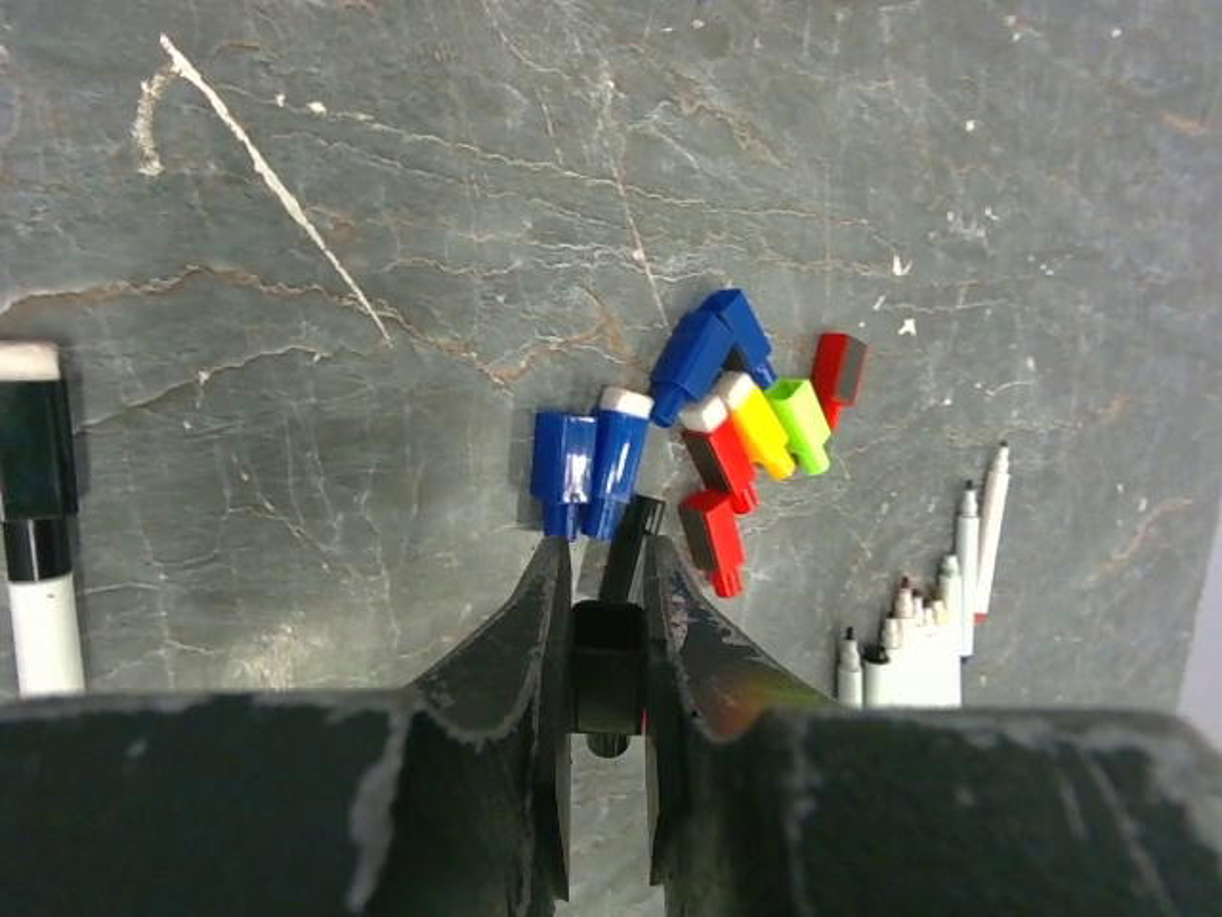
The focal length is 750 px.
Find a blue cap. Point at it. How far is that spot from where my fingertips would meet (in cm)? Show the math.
Where the fingertips would meet: at (610, 553), depth: about 14.9 cm
Blue cap: at (728, 304), depth: about 21.5 cm
Forward = object depth - fingertip depth = 21.5 - 14.9 = 6.6 cm
Right of the fingertips: about 3.3 cm
Down from the fingertips: about -6.3 cm
Distance = sqrt(forward^2 + right^2 + down^2) = sqrt(6.6^2 + 3.3^2 + (-6.3)^2) = 9.7 cm
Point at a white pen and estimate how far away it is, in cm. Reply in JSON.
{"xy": [999, 472], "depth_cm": 34.5}
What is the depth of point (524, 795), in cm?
5.7
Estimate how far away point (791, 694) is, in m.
0.076
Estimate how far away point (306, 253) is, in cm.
15.5
